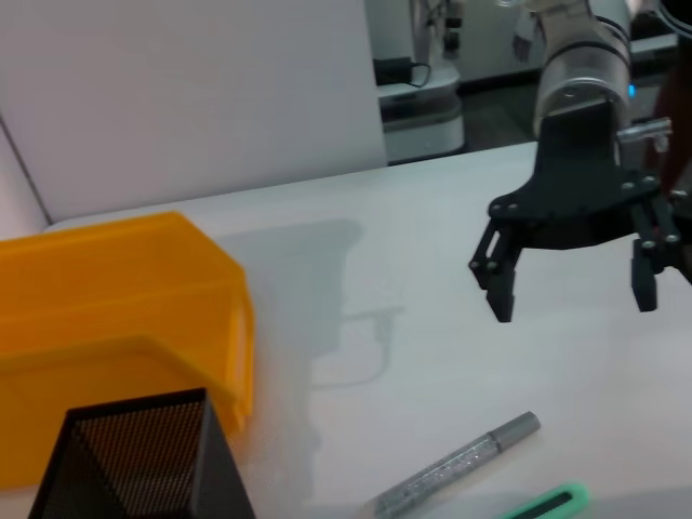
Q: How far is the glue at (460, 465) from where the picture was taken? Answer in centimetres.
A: Estimated at 38.4 cm.
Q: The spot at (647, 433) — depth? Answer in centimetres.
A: Approximately 39.4 cm.
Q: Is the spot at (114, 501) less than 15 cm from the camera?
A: no
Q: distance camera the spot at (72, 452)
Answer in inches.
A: Depth: 12.6 in.
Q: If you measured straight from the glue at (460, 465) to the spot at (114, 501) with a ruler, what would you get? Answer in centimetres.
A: Around 19.3 cm.
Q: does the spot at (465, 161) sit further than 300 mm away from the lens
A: yes
